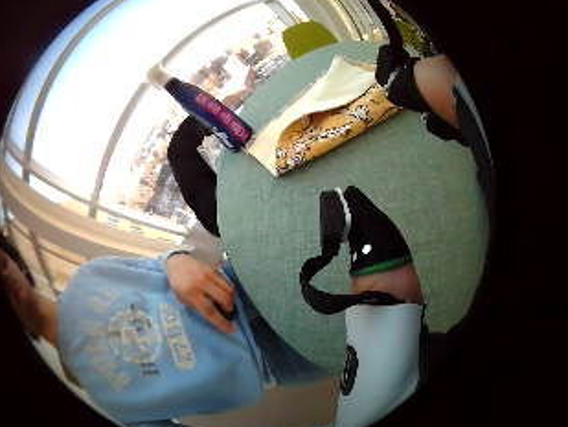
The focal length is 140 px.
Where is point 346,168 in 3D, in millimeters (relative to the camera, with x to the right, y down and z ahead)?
(90, -62, 193)

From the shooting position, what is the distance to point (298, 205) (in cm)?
21.0

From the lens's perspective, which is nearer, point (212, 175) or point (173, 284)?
point (173, 284)

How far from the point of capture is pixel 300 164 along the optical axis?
0.231 metres

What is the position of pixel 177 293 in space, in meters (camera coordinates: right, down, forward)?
(-0.177, 0.146, 0.183)

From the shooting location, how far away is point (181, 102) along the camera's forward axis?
184 mm

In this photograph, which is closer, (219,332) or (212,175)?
(219,332)

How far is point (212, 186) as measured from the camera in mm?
596

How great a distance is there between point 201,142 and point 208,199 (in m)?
0.300

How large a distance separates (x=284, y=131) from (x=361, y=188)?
147 mm

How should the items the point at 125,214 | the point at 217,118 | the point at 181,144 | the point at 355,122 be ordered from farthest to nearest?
the point at 125,214 → the point at 181,144 → the point at 217,118 → the point at 355,122

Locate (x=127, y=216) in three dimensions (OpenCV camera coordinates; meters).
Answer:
(-1.551, 0.055, 0.882)

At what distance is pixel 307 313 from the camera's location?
15.8 cm

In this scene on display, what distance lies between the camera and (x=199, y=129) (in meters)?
0.560

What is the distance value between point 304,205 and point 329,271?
0.095 meters

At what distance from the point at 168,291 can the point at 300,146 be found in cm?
37.8

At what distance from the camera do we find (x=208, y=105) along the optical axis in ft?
0.707

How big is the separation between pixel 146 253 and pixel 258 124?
137.0 cm

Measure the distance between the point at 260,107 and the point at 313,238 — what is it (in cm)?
39.3

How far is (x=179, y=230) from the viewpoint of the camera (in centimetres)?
142.9

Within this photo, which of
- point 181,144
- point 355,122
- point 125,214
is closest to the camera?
point 355,122

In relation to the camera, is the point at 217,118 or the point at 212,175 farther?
the point at 212,175

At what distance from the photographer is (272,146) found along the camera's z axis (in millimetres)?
262
